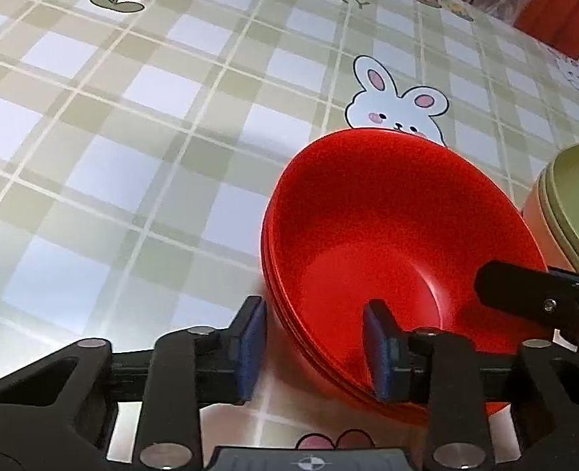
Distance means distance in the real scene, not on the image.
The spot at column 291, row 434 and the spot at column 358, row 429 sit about 27 mm from each other.
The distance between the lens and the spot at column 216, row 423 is 170 mm.
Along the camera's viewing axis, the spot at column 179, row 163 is 235 mm out.
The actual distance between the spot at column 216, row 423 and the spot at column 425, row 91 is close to 271 mm.
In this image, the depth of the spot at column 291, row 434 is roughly 175 mm.
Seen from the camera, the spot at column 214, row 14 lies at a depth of 316 mm.
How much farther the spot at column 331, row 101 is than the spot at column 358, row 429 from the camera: 116 mm.
